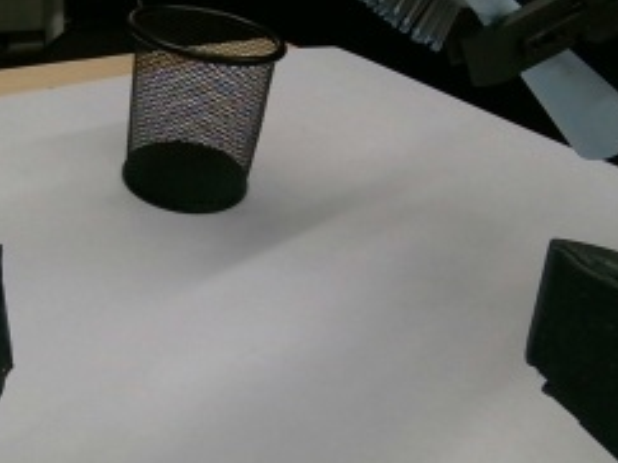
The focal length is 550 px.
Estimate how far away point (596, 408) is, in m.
0.079
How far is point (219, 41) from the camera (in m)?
0.348
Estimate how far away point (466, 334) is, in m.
0.296
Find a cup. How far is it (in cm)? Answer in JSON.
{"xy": [204, 54], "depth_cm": 27.7}
